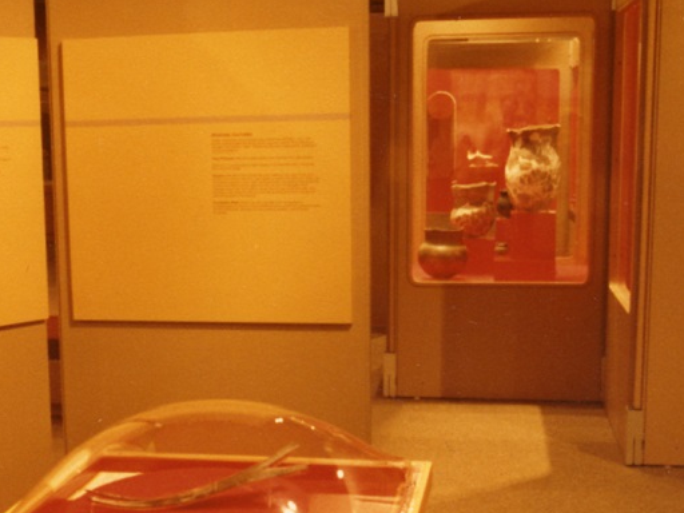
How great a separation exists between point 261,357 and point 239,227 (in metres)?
0.45

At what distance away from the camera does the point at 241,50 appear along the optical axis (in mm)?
3613

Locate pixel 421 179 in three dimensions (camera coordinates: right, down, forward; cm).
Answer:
(46, -44, 640)

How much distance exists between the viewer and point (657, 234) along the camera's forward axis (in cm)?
494

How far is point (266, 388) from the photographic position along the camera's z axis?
373cm

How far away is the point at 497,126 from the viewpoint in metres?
6.76

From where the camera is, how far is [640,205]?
504 centimetres

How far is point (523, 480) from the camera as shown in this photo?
4.91m

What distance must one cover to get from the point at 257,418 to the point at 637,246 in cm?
329

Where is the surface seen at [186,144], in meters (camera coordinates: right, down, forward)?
(-0.52, -0.37, 3.69)

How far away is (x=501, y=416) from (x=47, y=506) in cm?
440

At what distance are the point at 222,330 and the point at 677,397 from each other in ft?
7.67

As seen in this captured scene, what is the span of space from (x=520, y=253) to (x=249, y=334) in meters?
3.00

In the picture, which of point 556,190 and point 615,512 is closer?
point 615,512

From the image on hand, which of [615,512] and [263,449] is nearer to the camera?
[263,449]

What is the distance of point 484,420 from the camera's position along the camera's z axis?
590cm

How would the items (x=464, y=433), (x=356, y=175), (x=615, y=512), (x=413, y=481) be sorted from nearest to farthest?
(x=413, y=481), (x=356, y=175), (x=615, y=512), (x=464, y=433)

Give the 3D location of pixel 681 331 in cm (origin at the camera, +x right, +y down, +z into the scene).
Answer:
(153, 34, 499)

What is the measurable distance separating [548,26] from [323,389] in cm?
312

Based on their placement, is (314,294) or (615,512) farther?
(615,512)

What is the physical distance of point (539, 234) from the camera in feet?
20.9

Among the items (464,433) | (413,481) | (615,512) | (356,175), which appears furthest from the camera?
(464,433)

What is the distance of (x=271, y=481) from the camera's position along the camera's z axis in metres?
1.86
